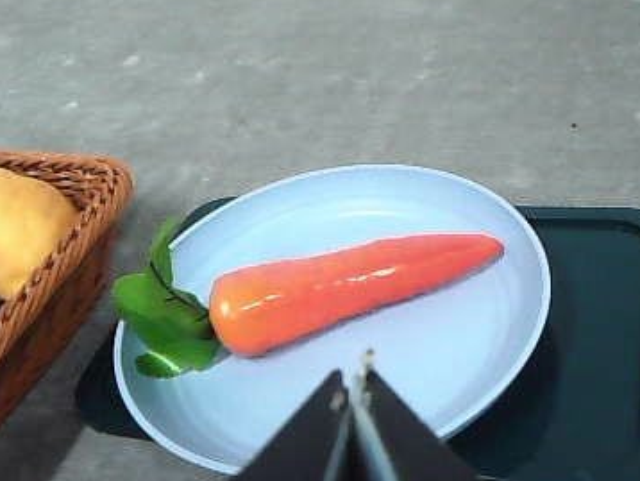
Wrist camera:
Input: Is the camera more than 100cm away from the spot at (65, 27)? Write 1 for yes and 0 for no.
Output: 0
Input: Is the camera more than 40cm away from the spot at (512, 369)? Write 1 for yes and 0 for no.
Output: 0
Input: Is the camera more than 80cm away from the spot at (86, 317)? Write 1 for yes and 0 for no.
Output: 0
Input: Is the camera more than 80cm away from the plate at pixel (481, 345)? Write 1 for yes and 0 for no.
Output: 0
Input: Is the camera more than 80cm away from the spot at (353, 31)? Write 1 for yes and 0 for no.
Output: 0
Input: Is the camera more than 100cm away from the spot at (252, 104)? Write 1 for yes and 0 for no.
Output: 0
